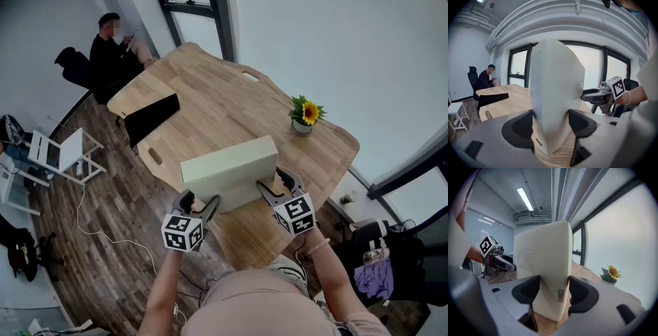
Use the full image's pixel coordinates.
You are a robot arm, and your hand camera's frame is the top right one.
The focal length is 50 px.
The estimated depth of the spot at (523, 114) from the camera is 0.059 m.
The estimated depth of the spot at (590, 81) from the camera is 0.914 m.
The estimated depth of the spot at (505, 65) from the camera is 1.286 m.
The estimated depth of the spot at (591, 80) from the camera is 0.900 m.
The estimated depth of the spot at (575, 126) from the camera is 0.061 m.
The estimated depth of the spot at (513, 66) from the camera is 1.440 m.
